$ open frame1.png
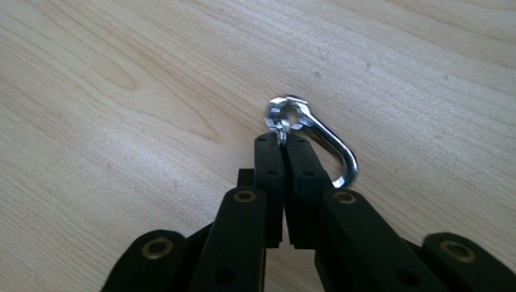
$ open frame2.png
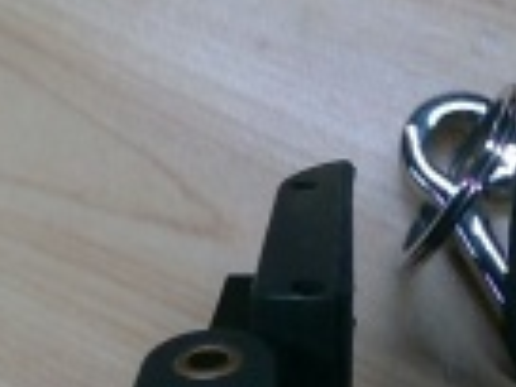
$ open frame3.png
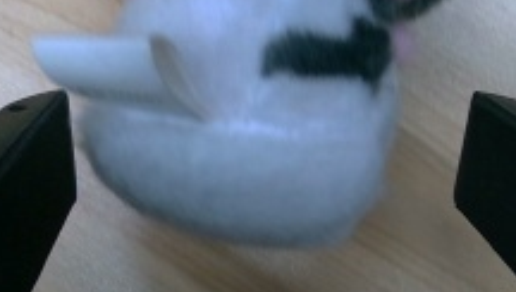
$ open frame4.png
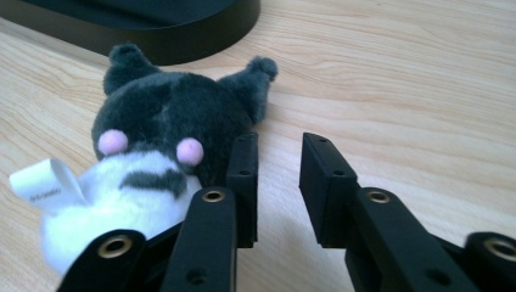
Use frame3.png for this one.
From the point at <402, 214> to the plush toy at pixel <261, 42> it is 67 millimetres.
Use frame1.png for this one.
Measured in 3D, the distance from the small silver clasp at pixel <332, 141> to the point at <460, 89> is 59 millimetres.
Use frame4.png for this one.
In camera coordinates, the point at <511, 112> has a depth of 159 millimetres.
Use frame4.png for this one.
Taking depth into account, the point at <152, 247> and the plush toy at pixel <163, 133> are 53 millimetres apart.
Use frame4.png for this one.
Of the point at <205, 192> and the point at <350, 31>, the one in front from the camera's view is the point at <205, 192>.
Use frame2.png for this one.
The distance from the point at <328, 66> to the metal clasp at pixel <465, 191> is 38 millimetres.
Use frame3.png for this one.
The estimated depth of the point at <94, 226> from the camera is 124 millimetres.
